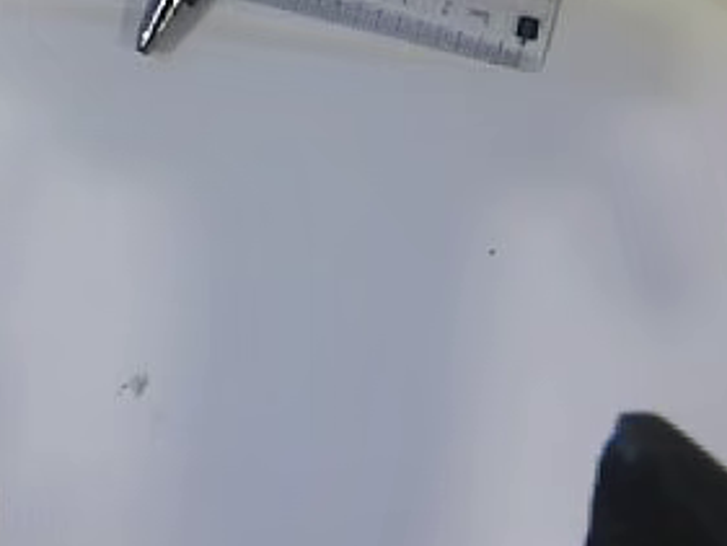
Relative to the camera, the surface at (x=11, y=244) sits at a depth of twelve inches.
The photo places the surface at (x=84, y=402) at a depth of twelve inches.
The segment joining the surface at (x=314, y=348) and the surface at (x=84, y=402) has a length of two inches.
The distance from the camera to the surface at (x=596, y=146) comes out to twelve inches.
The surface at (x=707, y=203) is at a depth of twelve inches.
